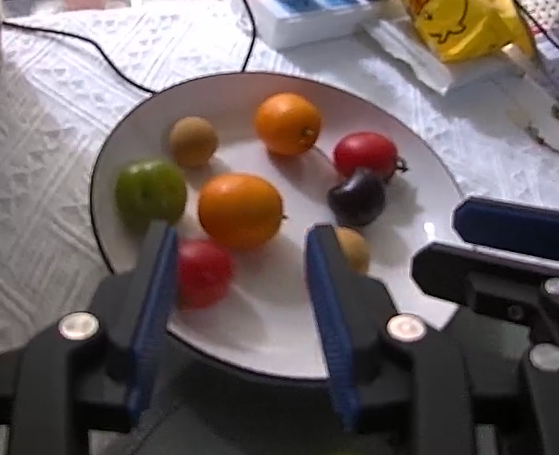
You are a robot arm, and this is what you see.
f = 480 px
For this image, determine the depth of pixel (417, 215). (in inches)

9.7 in

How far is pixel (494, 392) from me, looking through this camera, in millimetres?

74 mm

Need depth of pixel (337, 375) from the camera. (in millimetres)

86 mm

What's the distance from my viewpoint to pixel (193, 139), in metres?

0.226 m

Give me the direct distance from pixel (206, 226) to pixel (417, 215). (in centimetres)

11.5 cm

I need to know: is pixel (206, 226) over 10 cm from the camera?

yes

